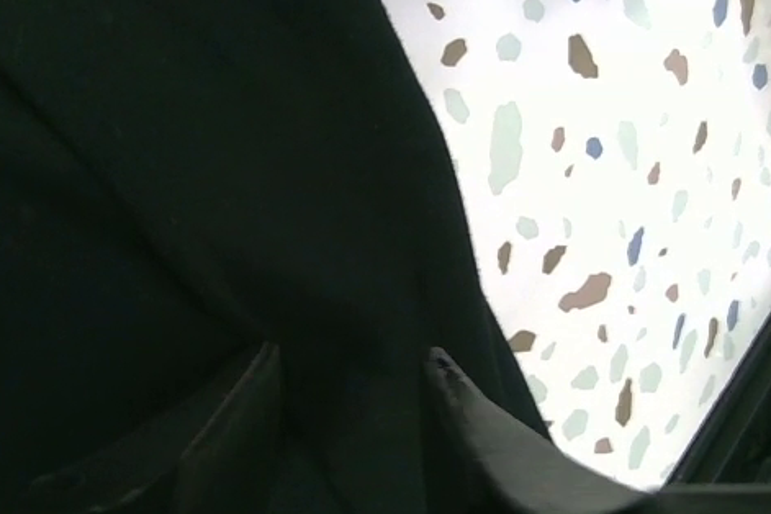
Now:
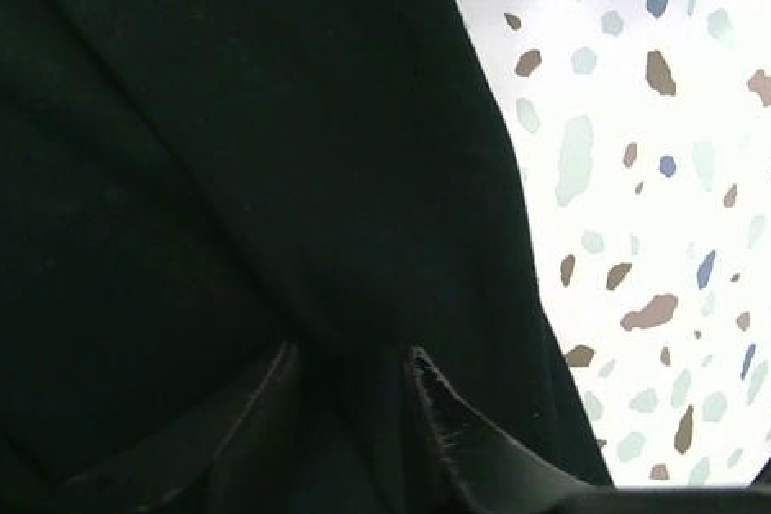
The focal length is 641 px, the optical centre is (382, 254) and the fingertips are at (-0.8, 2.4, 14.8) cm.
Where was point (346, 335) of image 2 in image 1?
[288, 343]
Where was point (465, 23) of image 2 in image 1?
[389, 15]
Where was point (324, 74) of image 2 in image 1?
[247, 74]
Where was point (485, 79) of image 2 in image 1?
[412, 71]
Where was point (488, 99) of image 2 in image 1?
[417, 91]
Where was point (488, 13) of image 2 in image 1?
[411, 4]
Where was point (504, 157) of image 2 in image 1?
[438, 149]
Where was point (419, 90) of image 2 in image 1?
[347, 86]
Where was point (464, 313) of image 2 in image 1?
[406, 310]
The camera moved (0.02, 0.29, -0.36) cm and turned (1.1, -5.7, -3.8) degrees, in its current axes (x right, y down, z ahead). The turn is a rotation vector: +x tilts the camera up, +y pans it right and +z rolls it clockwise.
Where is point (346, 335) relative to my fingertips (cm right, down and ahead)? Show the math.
In image 1: (288, 343)
Lens distortion: small
Corrected for the turn = (288, 343) rotated by (-1.1, 5.7, 3.8) degrees = (346, 350)
Parallax in y = 350 - 335 = 15 px
Pixels from centre = 350 - 254 = 96 px
Depth = (focal length · move down - pixels from centre · move ahead) / parallax = (641 · 0.29 - 96 · (-0.36)) / 15 = (185.89 - (-34.56)) / 15 = 220.45 / 15 = 14.7 cm
Right of the camera = (x - centre x) · depth / focal length = (346 - 382) · 14.7 / 641 = -0.8 cm
Down from the camera = (y - centre y) · depth / focal length = (335 - 254) · 14.7 / 641 = 1.9 cm
From the fingertips = (right, down, depth) - fingertips = (-0.8, 1.9, 14.7) - (-0.8, 2.4, 14.8) = (0.0, -0.5, -0.1) cm
Would the fingertips close on that exact spot? yes
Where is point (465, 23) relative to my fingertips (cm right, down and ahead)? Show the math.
In image 1: (389, 15)
Lens distortion: small
Corrected for the turn = (389, 15) rotated by (-1.1, 5.7, 3.8) degrees = (468, 30)
Parallax in y = 30 - 23 = 7 px, too small to triangulate
Estimated depth ≈ 16.4 cm
Right of the camera = (x - centre x) · depth / focal length = (465 - 382) · 16.4 / 641 = 2.1 cm
Down from the camera = (y - centre y) · depth / focal length = (23 - 254) · 16.4 / 641 = -5.9 cm
From the fingertips = (right, down, depth) - fingertips = (2.1, -5.9, 16.4) - (-0.8, 2.4, 14.8) = (2.9, -8.3, 1.6) cm
Would the fingertips close on that exact spot? no
